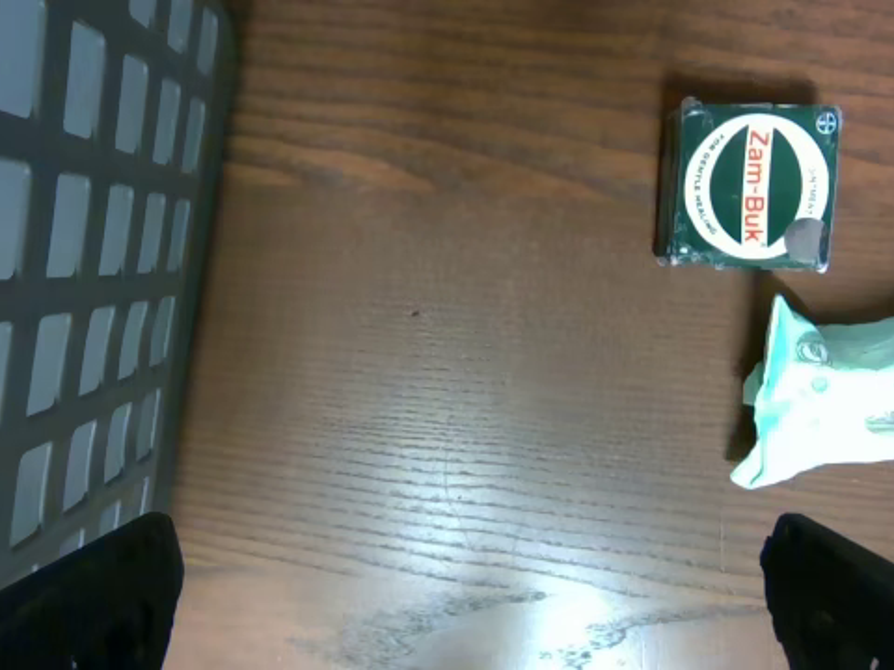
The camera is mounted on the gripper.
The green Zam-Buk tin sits 23.3 cm from the camera.
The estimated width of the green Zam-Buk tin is 6.5 cm.
